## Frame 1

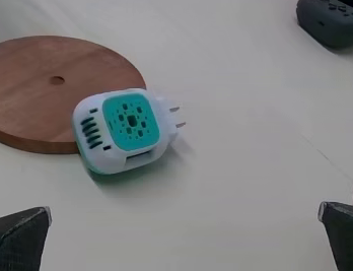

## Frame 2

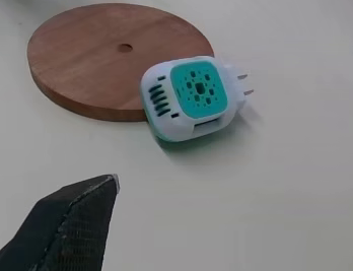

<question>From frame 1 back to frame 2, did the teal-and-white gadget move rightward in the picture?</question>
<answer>yes</answer>
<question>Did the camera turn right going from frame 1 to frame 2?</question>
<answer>no</answer>
